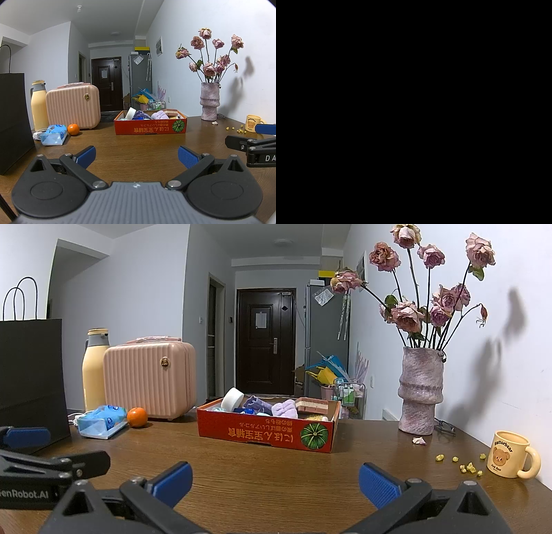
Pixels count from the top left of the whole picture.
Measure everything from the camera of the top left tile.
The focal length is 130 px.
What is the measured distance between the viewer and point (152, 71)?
3.079 meters

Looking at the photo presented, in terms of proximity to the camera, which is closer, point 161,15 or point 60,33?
point 161,15

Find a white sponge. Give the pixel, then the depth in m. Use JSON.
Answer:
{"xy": [130, 113], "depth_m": 0.596}

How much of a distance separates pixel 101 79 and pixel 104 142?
4593mm

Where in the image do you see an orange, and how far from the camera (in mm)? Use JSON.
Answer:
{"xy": [73, 129], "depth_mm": 564}

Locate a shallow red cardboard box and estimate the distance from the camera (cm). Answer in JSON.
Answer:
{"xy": [149, 128], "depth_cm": 56.1}

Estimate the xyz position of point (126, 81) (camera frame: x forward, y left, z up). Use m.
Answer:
(4.828, 0.398, 1.291)

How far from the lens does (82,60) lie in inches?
149.37

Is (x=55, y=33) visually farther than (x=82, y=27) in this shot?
No

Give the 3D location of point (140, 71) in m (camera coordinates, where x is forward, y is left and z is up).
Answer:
(3.123, -0.094, 1.095)

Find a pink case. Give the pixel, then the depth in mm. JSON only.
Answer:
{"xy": [73, 107], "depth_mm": 611}

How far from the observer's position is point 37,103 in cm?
58.0

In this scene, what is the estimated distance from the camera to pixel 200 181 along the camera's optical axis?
0.057 m

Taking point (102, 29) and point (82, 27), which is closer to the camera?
point (82, 27)

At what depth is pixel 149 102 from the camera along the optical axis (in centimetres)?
255.5

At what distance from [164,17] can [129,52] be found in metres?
2.989

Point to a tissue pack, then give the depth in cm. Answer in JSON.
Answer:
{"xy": [54, 134], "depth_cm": 44.6}

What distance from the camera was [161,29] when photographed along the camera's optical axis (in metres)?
2.000

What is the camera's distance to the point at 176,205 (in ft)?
0.142

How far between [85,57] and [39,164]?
453.7 centimetres

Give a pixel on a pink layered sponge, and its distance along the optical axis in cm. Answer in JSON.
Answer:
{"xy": [170, 111], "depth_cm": 61.9}

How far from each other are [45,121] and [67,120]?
0.563 ft

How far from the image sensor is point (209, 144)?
0.427 metres
